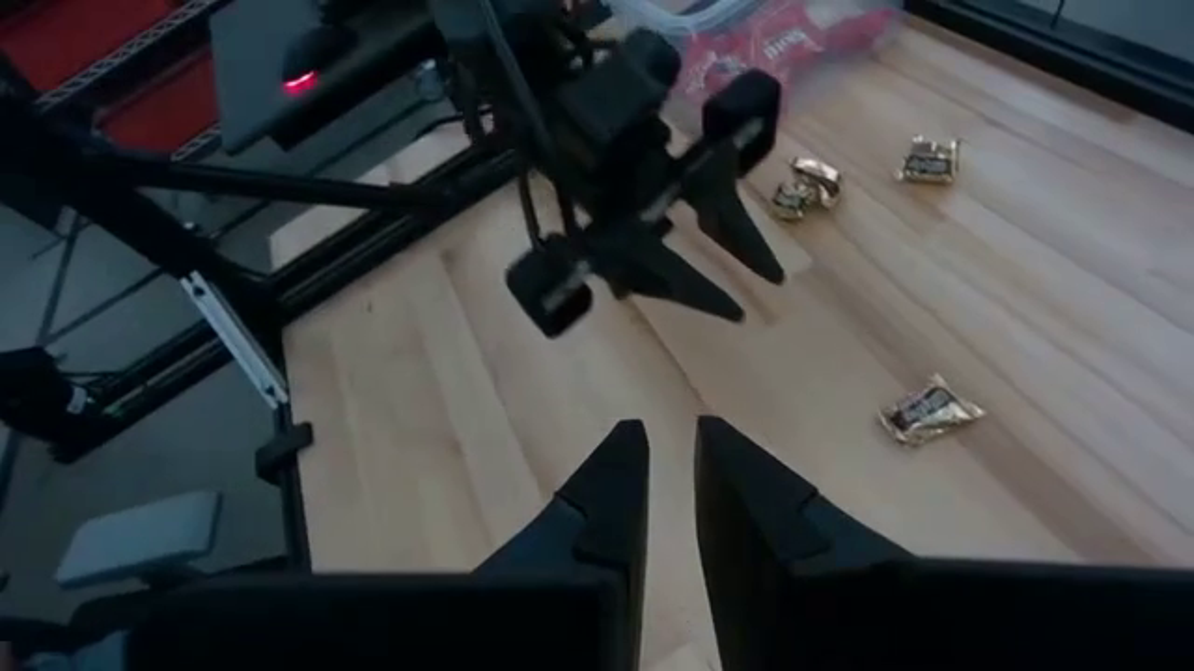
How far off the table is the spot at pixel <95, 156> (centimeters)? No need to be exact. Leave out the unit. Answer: 23
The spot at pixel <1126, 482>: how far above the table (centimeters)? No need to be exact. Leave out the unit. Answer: 0
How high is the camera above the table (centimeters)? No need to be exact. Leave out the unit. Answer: 39
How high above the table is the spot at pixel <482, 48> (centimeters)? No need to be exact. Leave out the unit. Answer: 26
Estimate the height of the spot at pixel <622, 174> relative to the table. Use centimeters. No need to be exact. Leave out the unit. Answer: 18
